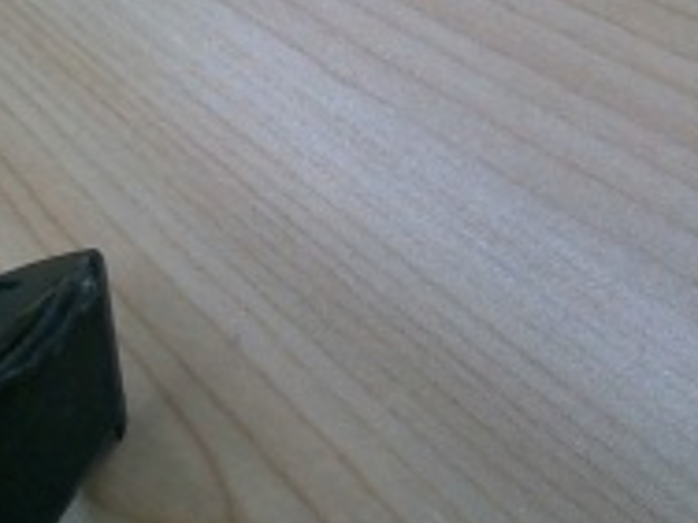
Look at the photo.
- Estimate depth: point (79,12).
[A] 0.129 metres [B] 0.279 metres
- A
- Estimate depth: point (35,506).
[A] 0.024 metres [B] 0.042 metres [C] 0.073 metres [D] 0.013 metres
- C
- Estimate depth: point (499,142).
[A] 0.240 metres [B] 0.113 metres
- B
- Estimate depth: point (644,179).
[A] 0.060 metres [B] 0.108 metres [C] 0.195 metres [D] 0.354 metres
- B
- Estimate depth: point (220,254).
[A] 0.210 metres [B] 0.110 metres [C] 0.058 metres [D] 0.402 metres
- B
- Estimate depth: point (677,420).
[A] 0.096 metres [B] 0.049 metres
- A
